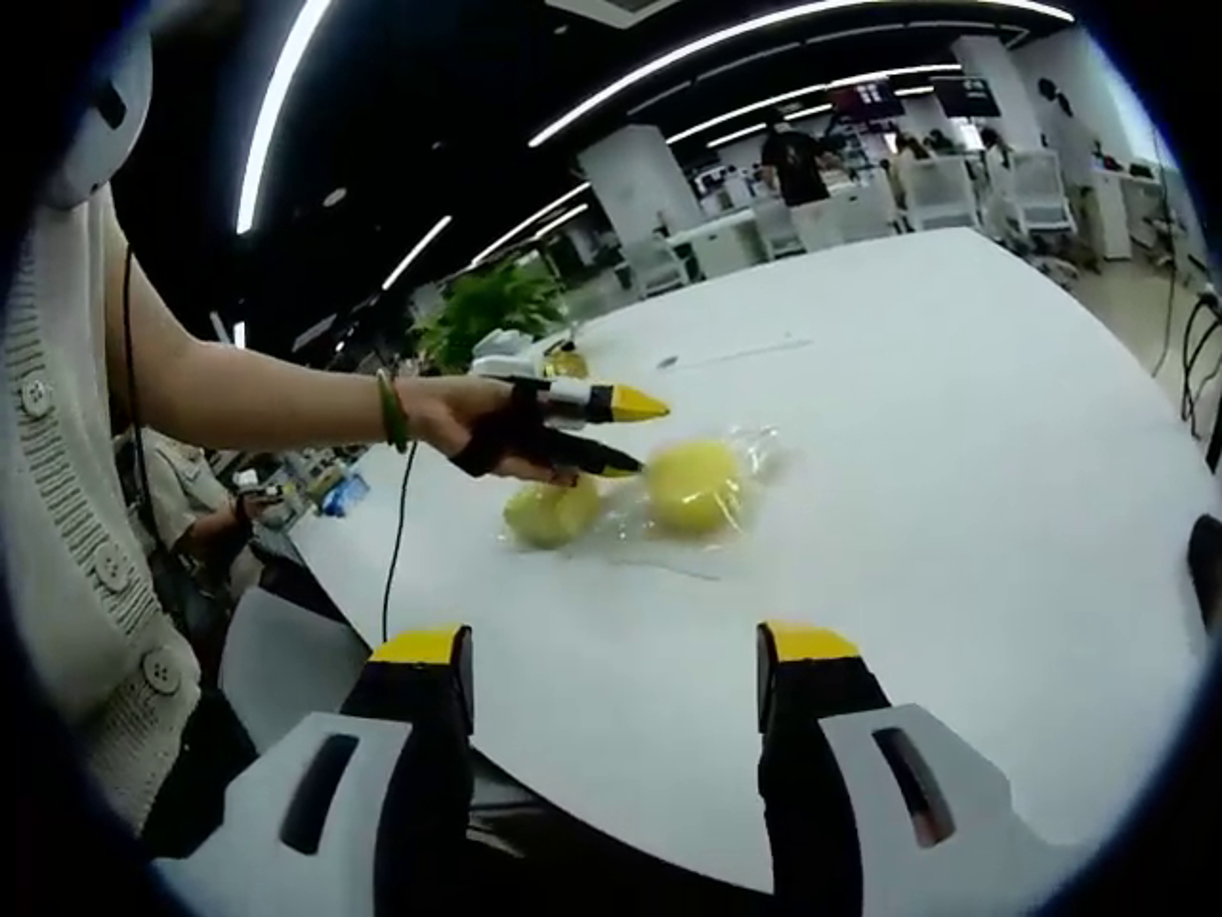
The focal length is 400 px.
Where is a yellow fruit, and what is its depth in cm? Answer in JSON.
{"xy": [550, 511], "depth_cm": 39.0}
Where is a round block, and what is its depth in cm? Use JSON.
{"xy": [695, 484], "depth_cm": 31.1}
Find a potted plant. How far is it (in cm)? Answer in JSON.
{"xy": [487, 306], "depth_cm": 84.4}
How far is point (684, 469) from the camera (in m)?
0.333
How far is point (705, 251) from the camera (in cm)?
292.4
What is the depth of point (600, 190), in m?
4.750
